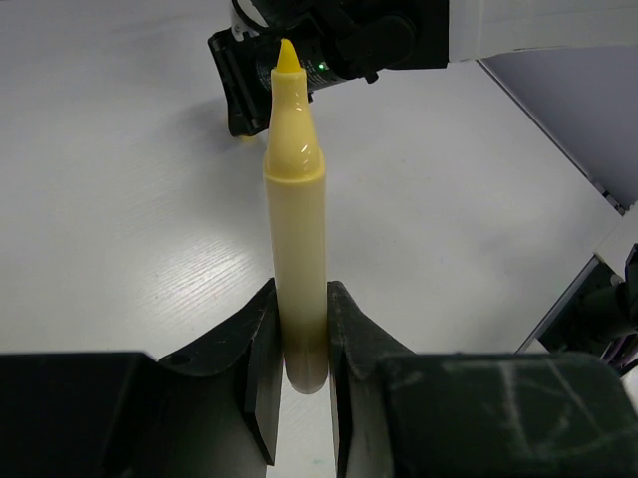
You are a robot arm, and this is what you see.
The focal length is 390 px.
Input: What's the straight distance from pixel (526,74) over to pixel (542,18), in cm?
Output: Looks like 55.9cm.
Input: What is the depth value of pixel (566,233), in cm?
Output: That's 59.2cm.
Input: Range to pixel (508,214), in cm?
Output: I'd estimate 56.8cm.
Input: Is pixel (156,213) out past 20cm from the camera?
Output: Yes.
